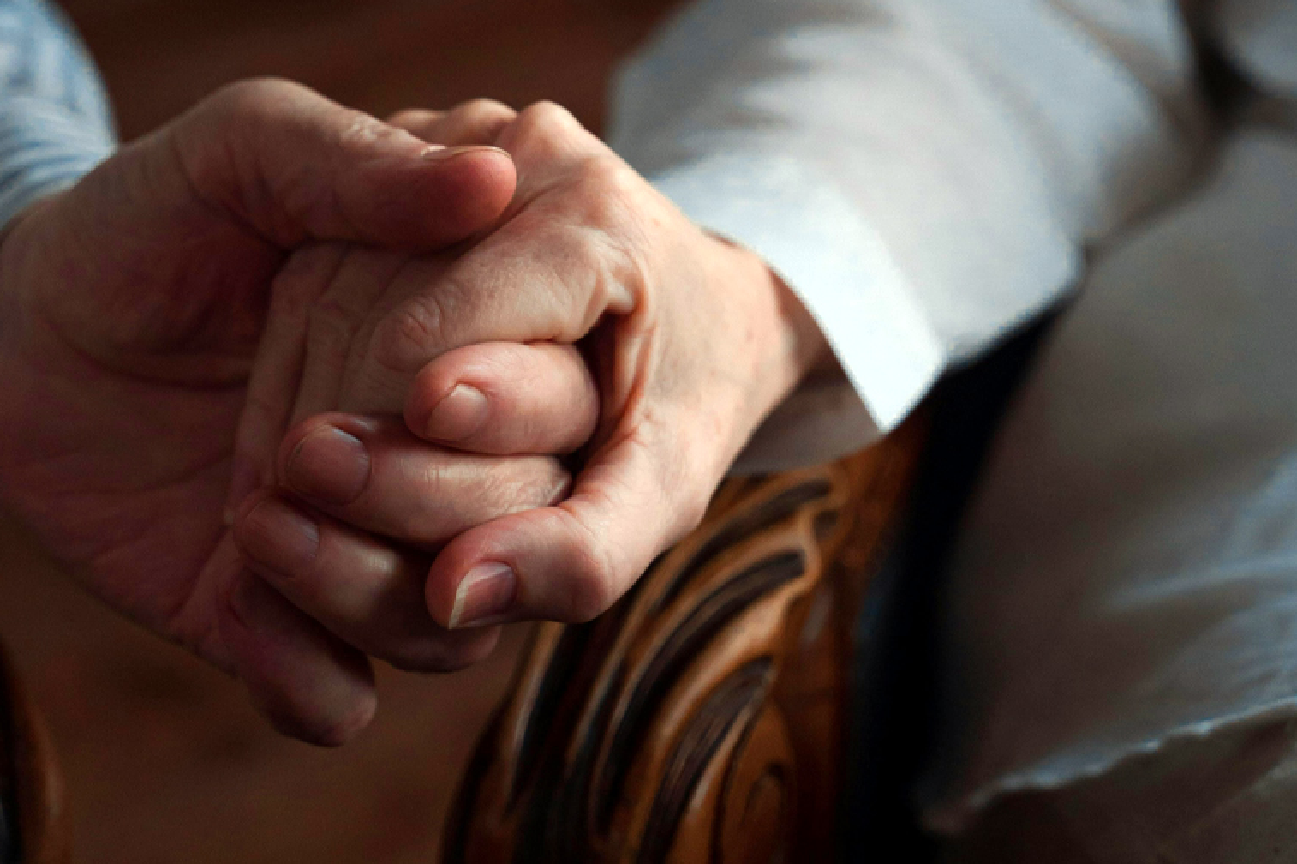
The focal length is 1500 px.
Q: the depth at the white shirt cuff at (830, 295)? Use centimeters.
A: 30.5 cm
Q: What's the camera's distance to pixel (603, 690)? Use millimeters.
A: 275 mm
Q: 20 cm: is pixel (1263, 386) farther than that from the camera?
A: yes
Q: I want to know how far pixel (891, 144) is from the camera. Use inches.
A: 13.7 in
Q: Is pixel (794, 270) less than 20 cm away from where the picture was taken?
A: no
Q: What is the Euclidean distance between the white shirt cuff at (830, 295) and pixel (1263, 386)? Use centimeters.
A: 9.9 cm
